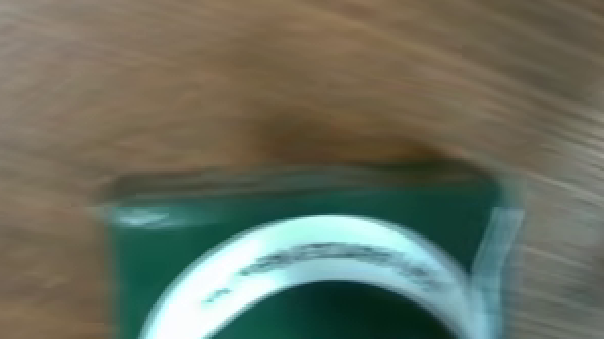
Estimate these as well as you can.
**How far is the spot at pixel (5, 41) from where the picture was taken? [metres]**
0.112

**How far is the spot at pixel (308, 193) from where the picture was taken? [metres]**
0.100

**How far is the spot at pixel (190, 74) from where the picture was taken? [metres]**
0.118

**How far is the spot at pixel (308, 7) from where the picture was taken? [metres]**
0.120

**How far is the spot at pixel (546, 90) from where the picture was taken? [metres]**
0.131

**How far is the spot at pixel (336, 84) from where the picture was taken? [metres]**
0.123

